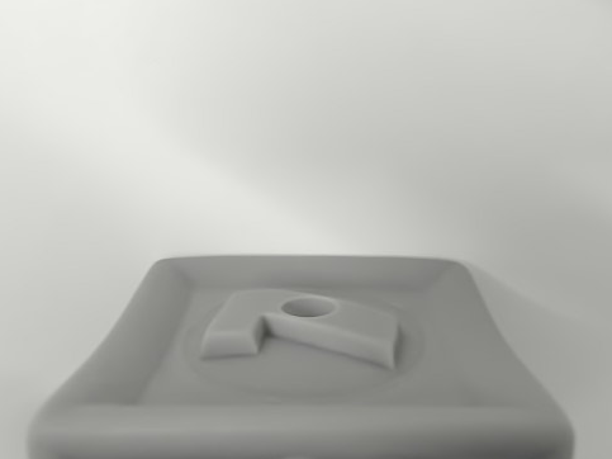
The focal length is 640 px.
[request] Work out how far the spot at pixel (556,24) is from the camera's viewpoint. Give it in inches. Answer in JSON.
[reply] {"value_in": 3.9}
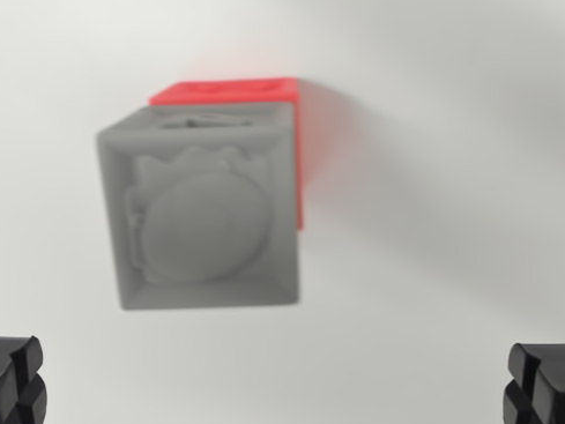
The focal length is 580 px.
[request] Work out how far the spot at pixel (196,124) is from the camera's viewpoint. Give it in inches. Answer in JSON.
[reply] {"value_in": 7.2}
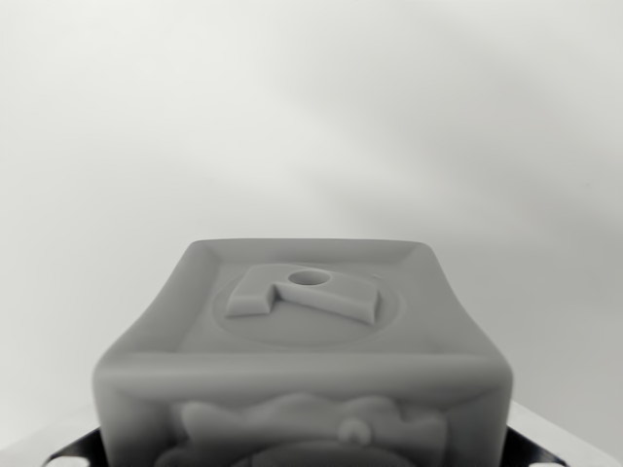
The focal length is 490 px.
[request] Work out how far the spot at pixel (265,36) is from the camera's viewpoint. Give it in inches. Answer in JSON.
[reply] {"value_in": 7.8}
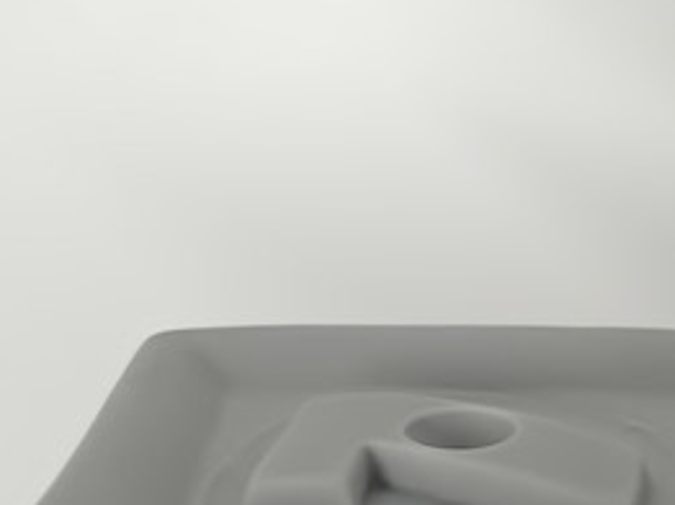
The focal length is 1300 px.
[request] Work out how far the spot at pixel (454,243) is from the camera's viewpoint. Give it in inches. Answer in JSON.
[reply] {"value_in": 9.9}
